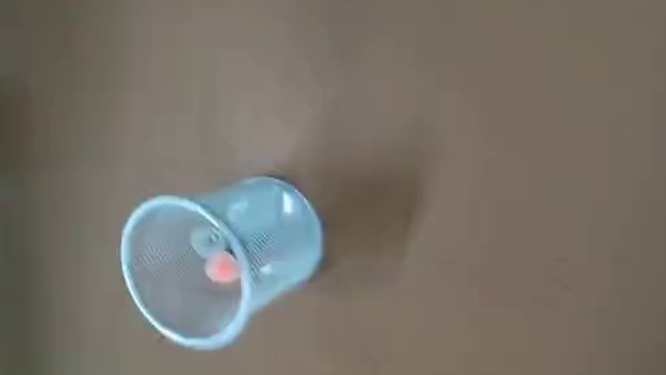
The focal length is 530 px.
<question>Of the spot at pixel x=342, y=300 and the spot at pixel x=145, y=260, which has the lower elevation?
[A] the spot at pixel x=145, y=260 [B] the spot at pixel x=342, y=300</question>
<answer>B</answer>
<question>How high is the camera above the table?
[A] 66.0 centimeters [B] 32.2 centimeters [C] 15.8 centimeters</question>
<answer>B</answer>
